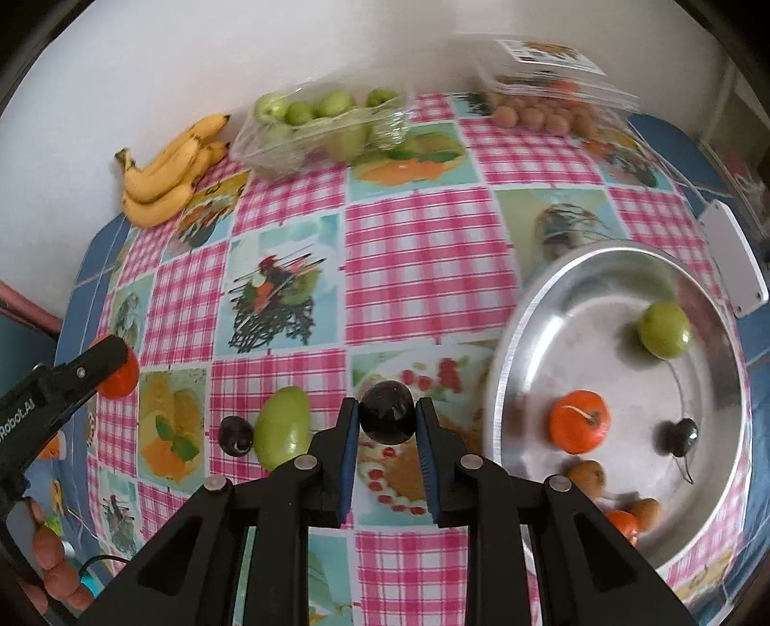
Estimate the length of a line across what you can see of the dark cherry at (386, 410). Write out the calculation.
Physical size ≈ 2.7 cm
Endpoints: (383, 381), (391, 445)
Apparent size = √((391 − 383)² + (445 − 381)²) = 64 px
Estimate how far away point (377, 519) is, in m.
0.16
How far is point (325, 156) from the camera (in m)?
0.25
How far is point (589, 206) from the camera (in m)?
0.20
